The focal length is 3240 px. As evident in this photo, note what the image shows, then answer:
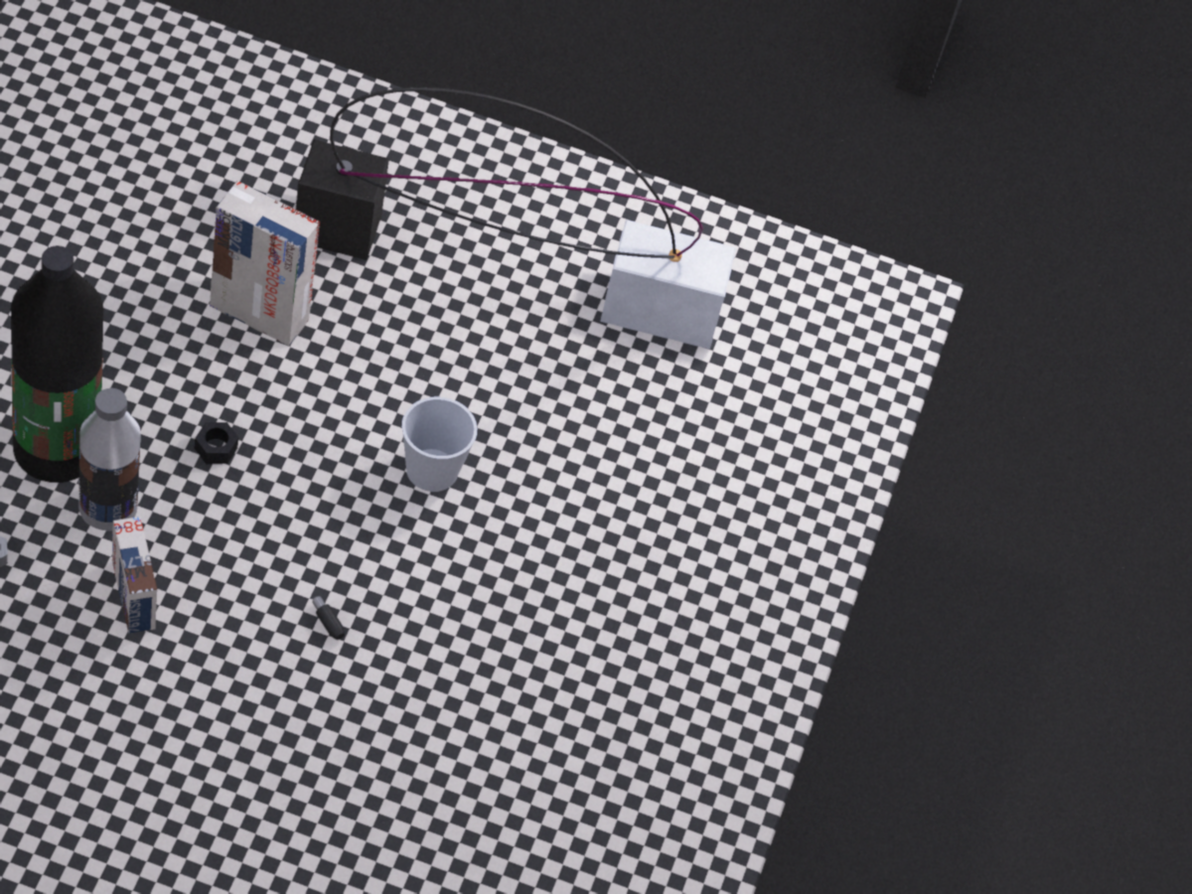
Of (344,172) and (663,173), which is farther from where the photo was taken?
(663,173)

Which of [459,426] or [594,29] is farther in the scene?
[594,29]

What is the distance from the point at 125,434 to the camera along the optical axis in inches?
123.36

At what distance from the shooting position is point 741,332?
3.498 meters

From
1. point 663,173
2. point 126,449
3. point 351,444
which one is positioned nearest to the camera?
point 126,449

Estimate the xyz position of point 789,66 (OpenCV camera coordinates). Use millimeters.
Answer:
(272, -537, 4568)

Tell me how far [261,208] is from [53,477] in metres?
0.344

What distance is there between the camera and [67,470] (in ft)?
10.668

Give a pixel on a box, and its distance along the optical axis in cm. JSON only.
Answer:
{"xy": [263, 262], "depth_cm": 331.5}

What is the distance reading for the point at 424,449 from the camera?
131.73 inches

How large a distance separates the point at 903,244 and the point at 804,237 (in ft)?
2.772

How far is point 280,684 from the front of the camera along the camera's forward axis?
3168mm

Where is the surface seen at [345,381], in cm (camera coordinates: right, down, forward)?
(-26.2, -6.8, 338.7)

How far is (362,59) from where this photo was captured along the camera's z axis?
4.465 metres

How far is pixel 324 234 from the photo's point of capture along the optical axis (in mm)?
3461

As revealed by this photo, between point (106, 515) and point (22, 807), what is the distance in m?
0.322

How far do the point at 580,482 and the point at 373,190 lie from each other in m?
0.379

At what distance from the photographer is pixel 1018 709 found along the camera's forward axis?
400.4 centimetres
